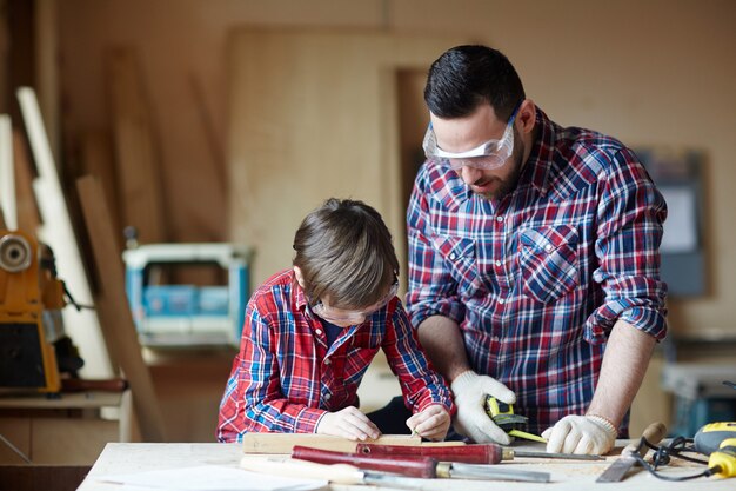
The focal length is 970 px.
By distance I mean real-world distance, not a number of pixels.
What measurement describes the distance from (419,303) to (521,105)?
0.62 m

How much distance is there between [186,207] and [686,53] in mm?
3243

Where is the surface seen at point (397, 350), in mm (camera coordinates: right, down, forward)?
(72, 251, 2318)

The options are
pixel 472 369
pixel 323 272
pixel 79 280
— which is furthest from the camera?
pixel 79 280

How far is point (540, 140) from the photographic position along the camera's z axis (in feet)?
7.55

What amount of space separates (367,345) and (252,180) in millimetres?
3197

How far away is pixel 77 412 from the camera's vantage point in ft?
9.74

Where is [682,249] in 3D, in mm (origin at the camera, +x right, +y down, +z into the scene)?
(1966, 22, 6043)

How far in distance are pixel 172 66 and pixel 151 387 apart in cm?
263

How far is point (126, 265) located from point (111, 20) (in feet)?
4.77

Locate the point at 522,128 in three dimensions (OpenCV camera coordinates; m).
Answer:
(0.35, -0.26, 2.19)

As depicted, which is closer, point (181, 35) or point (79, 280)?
point (79, 280)

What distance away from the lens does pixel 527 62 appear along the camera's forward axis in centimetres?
591

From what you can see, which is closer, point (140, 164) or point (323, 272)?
point (323, 272)

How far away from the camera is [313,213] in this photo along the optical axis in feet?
6.97

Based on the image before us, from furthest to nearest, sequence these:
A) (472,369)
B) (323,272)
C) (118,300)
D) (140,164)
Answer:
(140,164)
(118,300)
(472,369)
(323,272)

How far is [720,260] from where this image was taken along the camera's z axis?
20.1 feet

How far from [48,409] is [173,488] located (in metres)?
1.42

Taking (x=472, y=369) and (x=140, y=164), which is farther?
(x=140, y=164)

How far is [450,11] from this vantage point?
585cm

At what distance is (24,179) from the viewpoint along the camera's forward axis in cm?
393

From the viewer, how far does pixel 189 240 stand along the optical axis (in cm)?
558

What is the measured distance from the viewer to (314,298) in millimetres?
2100
